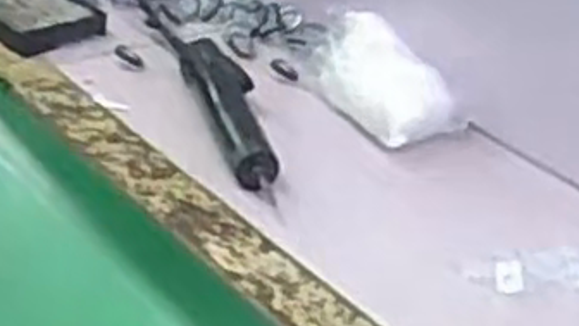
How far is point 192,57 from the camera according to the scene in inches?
39.69

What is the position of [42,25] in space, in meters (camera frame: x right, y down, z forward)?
(-0.232, -0.129, 1.094)

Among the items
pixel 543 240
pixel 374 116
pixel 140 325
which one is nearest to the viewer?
pixel 140 325

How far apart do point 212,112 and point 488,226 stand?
24.1 cm

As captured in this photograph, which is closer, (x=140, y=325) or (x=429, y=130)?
(x=140, y=325)

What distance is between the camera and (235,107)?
37.27 inches

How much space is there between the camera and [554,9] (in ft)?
3.783

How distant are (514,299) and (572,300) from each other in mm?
41

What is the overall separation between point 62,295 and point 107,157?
17.7 centimetres

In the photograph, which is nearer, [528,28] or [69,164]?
[69,164]

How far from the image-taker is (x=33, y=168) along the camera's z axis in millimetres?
890

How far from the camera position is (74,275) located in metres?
0.769

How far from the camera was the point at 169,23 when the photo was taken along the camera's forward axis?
1.158 m

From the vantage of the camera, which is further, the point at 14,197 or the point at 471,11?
the point at 471,11

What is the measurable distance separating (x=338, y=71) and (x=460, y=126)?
0.382 feet

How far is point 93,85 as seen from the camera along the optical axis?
1022mm

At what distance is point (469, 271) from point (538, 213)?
0.092 metres

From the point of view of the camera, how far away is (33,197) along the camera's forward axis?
2.804ft

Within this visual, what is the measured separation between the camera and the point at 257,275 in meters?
0.776

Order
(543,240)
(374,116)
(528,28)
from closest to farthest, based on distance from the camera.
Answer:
(543,240) → (374,116) → (528,28)

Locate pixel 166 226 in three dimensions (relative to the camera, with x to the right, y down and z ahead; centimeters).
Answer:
(-8.6, 4.4, 82.3)

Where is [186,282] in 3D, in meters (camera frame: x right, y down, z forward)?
(-0.066, 0.077, 0.765)

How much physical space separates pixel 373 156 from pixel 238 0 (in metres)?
0.301
